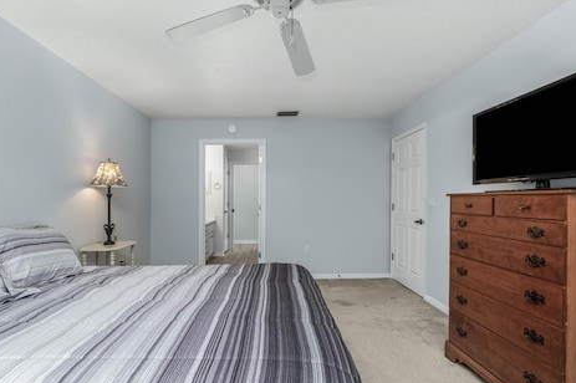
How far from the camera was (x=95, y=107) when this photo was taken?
112 inches

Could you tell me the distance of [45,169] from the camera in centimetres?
221

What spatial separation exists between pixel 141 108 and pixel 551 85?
4.06 m

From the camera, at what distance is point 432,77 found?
298cm

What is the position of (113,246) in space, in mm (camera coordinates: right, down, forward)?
(-1666, 522, 2701)

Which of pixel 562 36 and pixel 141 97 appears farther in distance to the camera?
pixel 141 97

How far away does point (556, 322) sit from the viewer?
1442mm

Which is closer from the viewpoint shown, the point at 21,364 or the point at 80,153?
the point at 21,364

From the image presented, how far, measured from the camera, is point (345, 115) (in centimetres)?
428

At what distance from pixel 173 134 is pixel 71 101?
6.07 ft

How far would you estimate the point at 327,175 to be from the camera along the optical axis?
447 cm

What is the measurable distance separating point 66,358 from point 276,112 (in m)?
3.63

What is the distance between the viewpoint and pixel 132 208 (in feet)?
12.1

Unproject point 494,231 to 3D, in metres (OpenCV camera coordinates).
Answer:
(1.21, 0.24, 1.81)

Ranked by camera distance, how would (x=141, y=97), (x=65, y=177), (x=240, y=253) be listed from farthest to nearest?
(x=240, y=253)
(x=141, y=97)
(x=65, y=177)

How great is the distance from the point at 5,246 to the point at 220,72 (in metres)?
2.06

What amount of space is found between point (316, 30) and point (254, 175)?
6276 millimetres

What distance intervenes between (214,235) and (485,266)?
4.82 meters

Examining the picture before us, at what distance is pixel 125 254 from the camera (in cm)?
336

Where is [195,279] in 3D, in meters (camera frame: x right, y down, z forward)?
(-0.61, 0.57, 1.88)

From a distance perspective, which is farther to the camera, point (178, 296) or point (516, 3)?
point (516, 3)

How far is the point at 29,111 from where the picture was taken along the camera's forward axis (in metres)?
2.04

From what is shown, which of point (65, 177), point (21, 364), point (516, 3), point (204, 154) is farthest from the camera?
point (204, 154)
